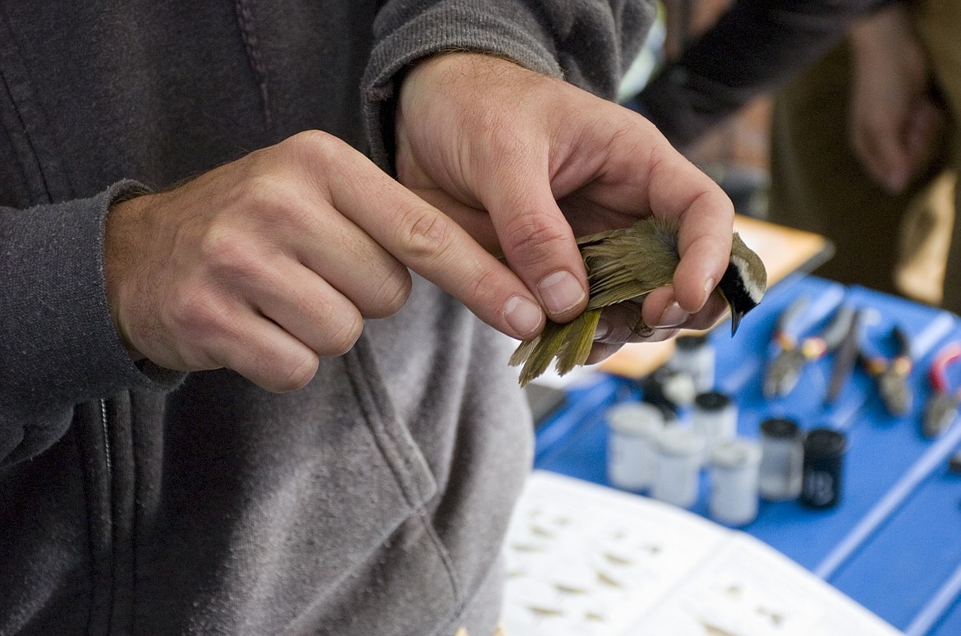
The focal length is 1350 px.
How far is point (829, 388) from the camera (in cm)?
86.0
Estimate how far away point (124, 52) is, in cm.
49.3
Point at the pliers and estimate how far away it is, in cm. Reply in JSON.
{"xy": [802, 348], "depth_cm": 89.4}
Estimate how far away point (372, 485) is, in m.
0.542
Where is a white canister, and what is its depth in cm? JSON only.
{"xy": [632, 444], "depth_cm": 78.8}
